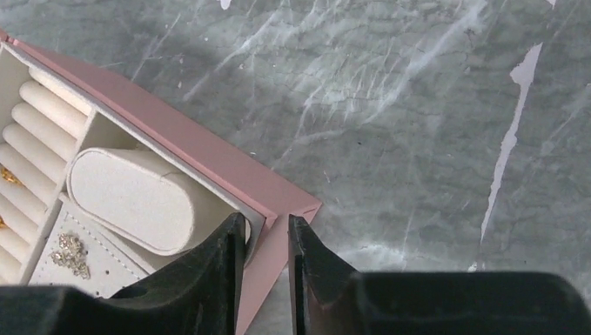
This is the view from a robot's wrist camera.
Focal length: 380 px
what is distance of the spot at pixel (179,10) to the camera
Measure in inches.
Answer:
10.0
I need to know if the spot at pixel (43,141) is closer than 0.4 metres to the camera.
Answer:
yes
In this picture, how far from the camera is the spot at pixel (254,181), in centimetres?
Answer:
18.0
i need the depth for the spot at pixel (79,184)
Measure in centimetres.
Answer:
16.9
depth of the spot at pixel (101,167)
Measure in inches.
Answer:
6.5
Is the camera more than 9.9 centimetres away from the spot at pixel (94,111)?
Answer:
yes
